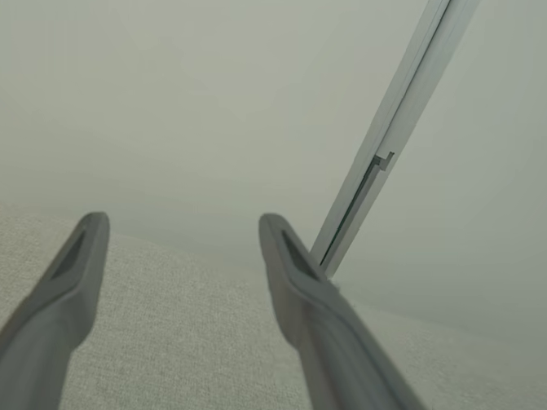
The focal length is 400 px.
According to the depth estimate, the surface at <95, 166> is 683 mm from the camera.
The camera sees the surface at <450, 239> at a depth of 807 mm.
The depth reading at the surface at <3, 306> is 272 mm.
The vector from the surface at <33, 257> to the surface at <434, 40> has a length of 651 mm.
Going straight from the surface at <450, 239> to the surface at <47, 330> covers 825 mm.
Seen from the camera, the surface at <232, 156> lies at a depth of 702 mm.
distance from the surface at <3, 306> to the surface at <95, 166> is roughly 453 mm
